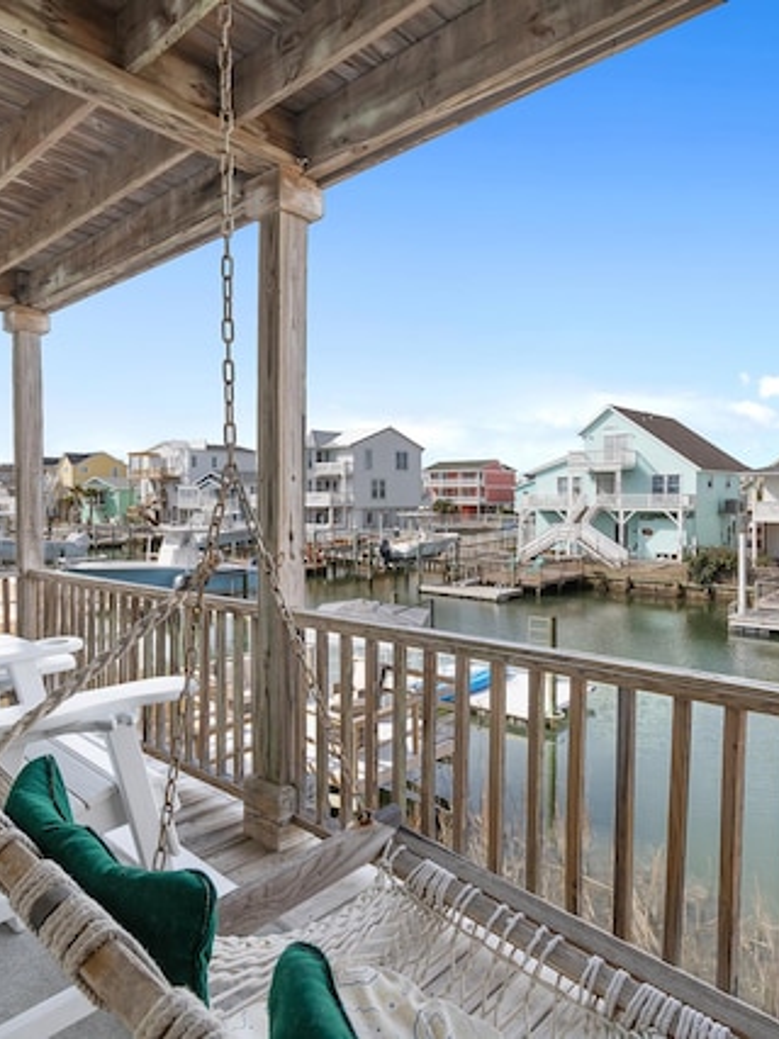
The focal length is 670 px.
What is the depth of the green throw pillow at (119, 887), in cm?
64.0
